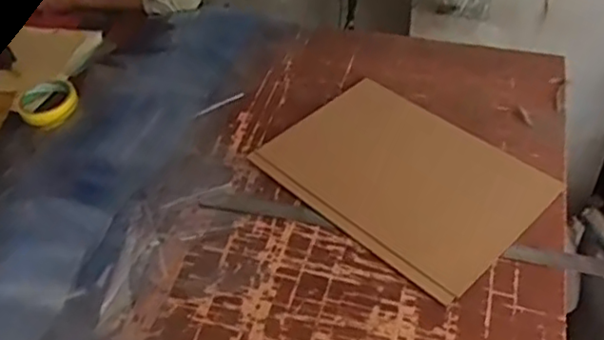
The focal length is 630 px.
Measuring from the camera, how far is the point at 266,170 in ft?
2.87

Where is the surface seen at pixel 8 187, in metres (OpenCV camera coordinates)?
(-0.412, 0.024, 0.880)

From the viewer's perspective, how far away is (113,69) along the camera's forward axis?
1008 mm

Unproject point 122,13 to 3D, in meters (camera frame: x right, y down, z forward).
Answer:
(-0.348, -0.302, 1.219)

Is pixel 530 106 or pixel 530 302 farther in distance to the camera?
pixel 530 106

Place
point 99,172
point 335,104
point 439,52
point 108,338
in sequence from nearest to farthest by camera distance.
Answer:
point 108,338 < point 99,172 < point 335,104 < point 439,52

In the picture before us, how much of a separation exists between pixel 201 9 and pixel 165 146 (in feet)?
1.34

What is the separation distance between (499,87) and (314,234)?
1.319ft

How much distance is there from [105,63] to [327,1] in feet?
2.53

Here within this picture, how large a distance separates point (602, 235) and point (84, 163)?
1030 millimetres

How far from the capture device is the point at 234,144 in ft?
3.00

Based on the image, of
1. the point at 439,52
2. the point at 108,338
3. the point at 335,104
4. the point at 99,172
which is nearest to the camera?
the point at 108,338

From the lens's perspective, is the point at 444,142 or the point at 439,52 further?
the point at 439,52

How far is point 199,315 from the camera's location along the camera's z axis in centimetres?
72.1

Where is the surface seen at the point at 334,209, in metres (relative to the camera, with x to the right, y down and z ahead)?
(0.042, 0.050, 0.810)

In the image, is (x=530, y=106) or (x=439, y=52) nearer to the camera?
(x=530, y=106)

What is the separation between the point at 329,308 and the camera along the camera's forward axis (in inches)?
28.29

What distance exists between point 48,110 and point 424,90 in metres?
0.60

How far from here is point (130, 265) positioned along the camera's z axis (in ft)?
2.50

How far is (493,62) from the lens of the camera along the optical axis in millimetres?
1025

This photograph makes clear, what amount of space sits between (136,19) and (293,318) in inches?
29.48

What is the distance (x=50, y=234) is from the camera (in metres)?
0.79

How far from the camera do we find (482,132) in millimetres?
909
